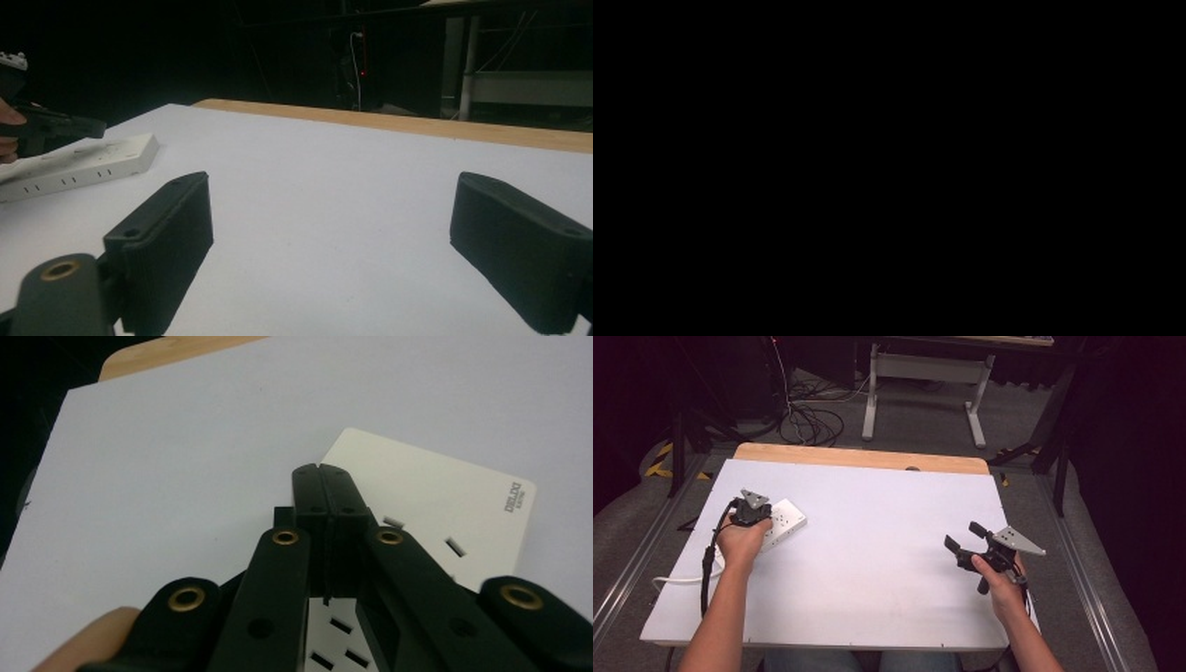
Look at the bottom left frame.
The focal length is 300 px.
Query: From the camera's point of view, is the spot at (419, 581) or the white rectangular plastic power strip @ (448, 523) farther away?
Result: the white rectangular plastic power strip @ (448, 523)
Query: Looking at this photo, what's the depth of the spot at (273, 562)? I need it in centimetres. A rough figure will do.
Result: approximately 7 cm
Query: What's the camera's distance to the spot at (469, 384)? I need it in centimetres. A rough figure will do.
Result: approximately 19 cm
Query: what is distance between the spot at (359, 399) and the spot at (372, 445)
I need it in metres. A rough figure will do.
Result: approximately 0.07 m
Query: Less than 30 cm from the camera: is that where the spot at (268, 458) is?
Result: yes
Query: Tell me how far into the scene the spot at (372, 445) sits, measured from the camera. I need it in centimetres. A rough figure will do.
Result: approximately 15 cm
